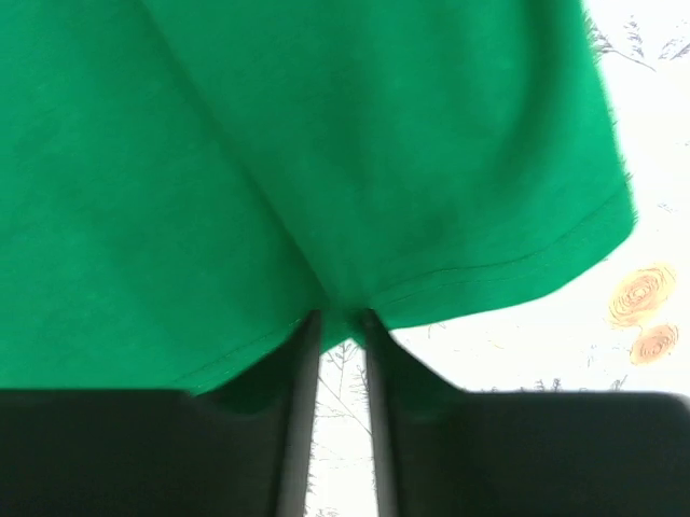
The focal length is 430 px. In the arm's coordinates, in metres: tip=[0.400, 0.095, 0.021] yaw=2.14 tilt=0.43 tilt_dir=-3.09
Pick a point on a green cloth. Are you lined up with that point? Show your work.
Green cloth: at (226, 167)
Where the gripper would land: (340, 314)
Gap right in the image ~ -0.032 m
Gap up in the image ~ 0.054 m
Image right, in the arm's axes = (cos(yaw), sin(yaw)) = (cos(2.14), sin(2.14)) = (-0.539, 0.842)
Image up, in the arm's axes = (-sin(yaw), cos(yaw)) = (-0.842, -0.539)
Move = gap right * image right + gap up * image up = -0.032 * (-0.539, 0.842) + 0.054 * (-0.842, -0.539) = (-0.028, -0.056) m
Target = tip + move = (0.400, 0.095) + (-0.028, -0.056) = (0.372, 0.039) m
Distance to move = sqrt((-0.028)**2 + (-0.056)**2) = 0.063 m
Lined up (within 0.02 m)? 0.063 >= 0.02, so no
